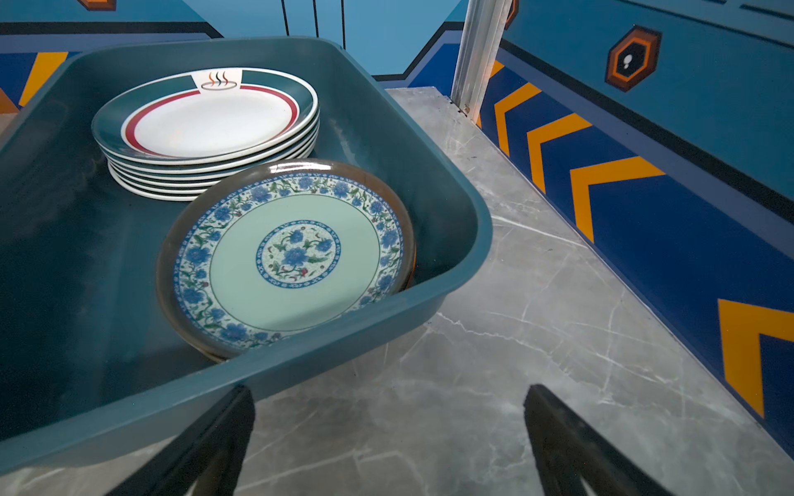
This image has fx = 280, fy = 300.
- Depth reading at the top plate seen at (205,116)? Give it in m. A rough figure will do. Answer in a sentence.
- From where the picture was taken, the top plate seen at (205,116) is about 0.28m away.
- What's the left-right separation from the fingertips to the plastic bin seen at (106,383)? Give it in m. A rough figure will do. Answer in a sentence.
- Centering the tool tip on the plastic bin calls for a sideways translation of 0.15m to the left.
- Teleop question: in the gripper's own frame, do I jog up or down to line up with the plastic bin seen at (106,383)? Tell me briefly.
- It's down.
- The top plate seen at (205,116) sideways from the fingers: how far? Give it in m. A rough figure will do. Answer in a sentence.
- The lateral move that lines the hand up with the top plate seen at (205,116) is 0.19m to the left.
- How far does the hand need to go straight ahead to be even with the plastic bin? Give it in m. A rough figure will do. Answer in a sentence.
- The fingertips would come level with the plastic bin after a forward move of 0.04m.
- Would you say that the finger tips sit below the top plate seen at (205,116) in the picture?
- Yes.
